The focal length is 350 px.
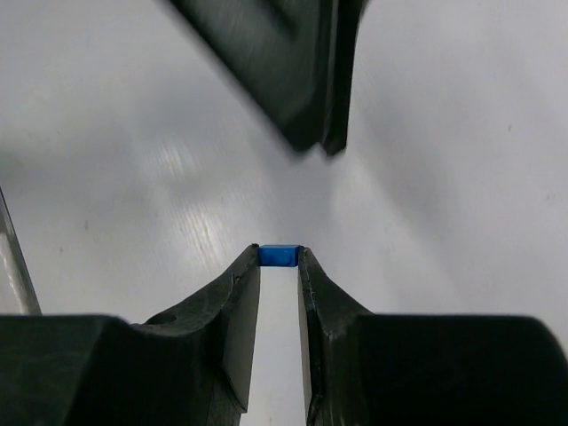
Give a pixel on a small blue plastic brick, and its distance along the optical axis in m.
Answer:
(280,256), 0.134 m

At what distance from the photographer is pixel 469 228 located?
35.7 cm

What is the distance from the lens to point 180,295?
14.80 inches

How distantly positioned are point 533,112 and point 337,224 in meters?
0.238

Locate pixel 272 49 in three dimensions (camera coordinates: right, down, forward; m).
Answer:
(-0.005, -0.047, 0.100)

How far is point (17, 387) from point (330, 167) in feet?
1.174

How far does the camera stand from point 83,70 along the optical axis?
0.416 meters

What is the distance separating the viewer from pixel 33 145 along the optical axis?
1.349 ft

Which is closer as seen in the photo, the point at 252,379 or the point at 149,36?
the point at 252,379

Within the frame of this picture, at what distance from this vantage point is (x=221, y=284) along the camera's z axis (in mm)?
100

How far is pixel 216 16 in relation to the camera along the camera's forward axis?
101mm

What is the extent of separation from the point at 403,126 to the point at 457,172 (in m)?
0.075

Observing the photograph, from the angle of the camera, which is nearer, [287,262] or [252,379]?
[252,379]

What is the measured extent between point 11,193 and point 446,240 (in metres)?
0.496

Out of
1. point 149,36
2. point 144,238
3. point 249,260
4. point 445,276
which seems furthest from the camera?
point 149,36

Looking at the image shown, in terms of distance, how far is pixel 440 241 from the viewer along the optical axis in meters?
0.358

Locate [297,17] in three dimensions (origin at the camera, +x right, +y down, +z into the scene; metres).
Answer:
(0.002, -0.054, 0.097)

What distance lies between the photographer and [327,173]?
1.234ft
